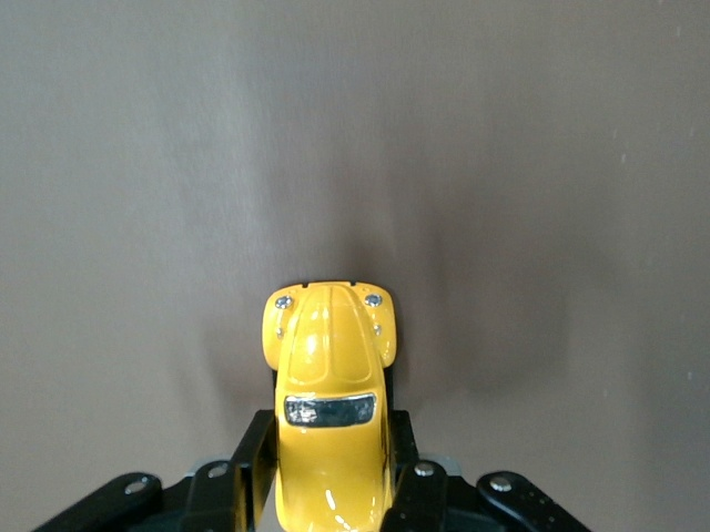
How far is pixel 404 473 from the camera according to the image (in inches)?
4.53

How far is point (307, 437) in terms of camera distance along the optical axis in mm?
136

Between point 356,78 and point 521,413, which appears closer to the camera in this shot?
point 356,78

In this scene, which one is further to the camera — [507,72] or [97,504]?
[507,72]

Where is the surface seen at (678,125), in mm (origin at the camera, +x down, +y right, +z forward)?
(-53, 118, 157)

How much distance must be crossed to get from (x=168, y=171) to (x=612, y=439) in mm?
203

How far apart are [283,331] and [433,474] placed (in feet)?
0.213

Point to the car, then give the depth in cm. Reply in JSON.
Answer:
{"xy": [331, 345], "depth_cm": 13.8}

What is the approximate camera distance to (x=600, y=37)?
5.94 inches

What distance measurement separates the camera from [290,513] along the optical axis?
0.138 m

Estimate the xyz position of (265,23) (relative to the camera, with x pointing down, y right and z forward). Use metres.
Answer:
(-0.084, -0.032, 0.146)

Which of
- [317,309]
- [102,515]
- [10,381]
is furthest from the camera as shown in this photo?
[10,381]

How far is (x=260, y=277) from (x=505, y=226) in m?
0.093

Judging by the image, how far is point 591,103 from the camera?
6.08 inches

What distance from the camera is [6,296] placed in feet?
0.516

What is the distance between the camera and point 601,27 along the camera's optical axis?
15.1 centimetres

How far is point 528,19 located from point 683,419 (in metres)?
0.168

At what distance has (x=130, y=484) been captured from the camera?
10.7 cm
